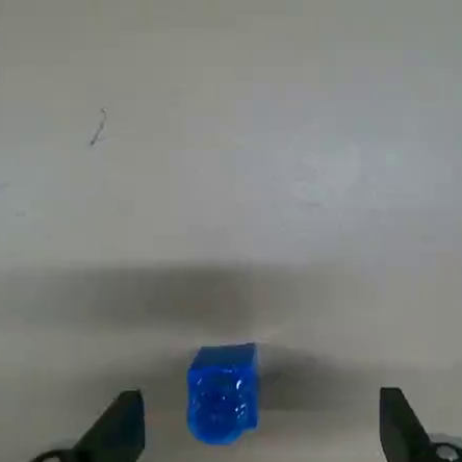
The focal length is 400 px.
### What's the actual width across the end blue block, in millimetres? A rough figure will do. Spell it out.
twenty-nine millimetres

